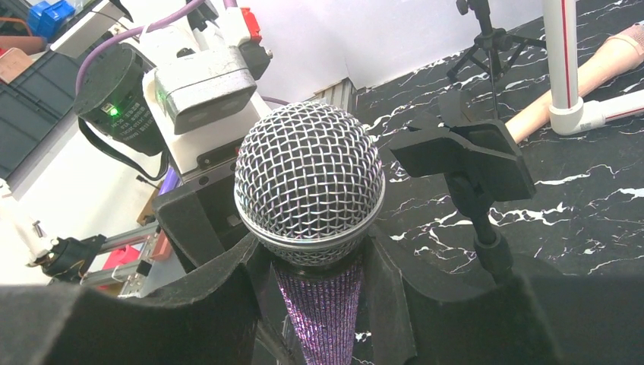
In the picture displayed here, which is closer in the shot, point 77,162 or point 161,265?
point 161,265

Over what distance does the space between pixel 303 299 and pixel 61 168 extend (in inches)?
97.67

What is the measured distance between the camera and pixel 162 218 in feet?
0.544

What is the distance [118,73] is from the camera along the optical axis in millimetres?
203

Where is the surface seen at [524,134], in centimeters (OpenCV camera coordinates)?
(26.8, -6.8, 43.3)

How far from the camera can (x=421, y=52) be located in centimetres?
68.8

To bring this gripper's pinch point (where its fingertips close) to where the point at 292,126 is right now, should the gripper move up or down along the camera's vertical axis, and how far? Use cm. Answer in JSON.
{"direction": "up", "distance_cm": 3.6}

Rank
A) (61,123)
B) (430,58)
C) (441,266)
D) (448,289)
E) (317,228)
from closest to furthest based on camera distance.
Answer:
(448,289)
(317,228)
(441,266)
(430,58)
(61,123)

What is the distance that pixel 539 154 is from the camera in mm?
424

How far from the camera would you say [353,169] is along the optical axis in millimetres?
92

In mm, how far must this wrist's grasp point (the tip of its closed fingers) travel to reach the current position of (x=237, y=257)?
56

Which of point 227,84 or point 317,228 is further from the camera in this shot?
point 227,84

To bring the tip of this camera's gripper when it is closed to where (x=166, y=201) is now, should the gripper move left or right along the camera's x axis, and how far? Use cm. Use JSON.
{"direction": "left", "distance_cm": 7.7}

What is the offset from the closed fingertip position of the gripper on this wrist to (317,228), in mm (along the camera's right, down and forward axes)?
(1, -7, -57)

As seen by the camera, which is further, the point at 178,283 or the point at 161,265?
the point at 161,265

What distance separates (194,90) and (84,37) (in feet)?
3.193

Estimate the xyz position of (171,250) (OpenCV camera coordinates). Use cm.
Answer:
(-35.8, 15.3, 77.5)

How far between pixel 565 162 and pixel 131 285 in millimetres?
874

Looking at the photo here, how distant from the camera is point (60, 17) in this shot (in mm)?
2337

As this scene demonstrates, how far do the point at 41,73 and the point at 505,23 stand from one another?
8.324ft

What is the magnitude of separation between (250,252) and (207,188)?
0.309 ft

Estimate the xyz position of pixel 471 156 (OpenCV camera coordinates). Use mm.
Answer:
(69, -14, 153)

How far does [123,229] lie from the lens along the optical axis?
7.430 feet

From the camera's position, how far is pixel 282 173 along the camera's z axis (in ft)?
0.294

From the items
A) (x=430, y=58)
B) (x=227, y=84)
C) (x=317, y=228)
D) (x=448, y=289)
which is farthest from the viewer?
(x=430, y=58)

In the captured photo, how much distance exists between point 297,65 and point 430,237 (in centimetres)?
52.8

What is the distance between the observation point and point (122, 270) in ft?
2.630
